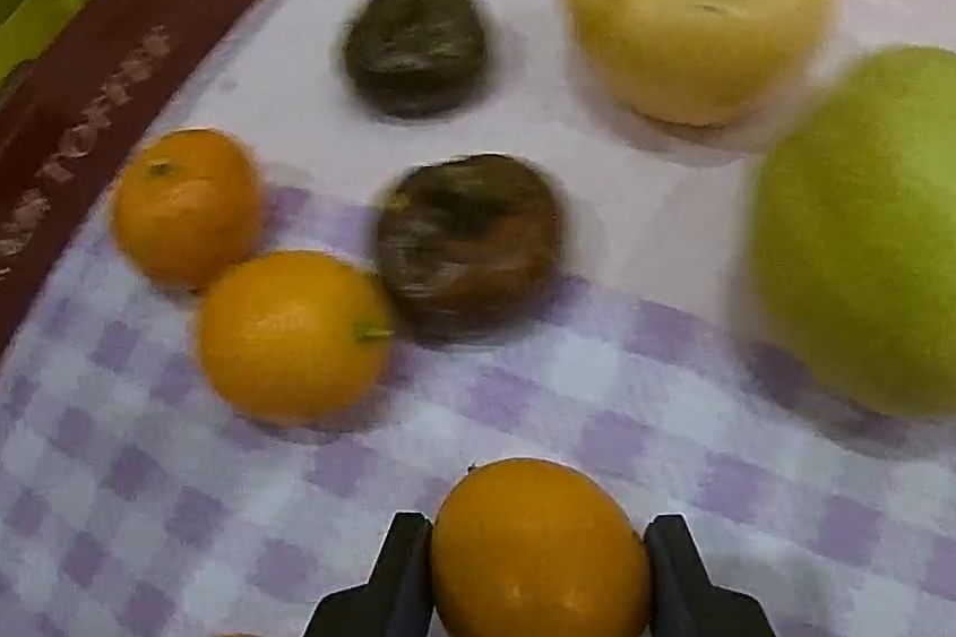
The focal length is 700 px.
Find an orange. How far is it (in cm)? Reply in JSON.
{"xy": [541, 575], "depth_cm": 9.7}
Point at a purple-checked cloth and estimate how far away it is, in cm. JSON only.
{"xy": [937, 551], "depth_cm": 12.0}
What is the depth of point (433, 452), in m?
0.141
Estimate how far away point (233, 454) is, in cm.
14.6
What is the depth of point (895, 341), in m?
0.095
